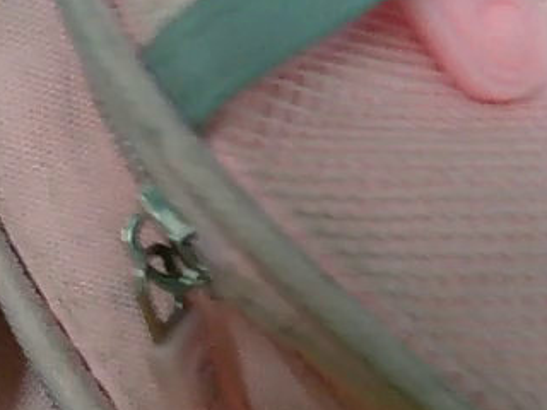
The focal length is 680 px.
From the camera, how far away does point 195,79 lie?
7.2 centimetres

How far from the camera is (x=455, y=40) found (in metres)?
0.087

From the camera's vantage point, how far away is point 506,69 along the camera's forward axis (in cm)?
8.9

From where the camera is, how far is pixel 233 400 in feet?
0.285
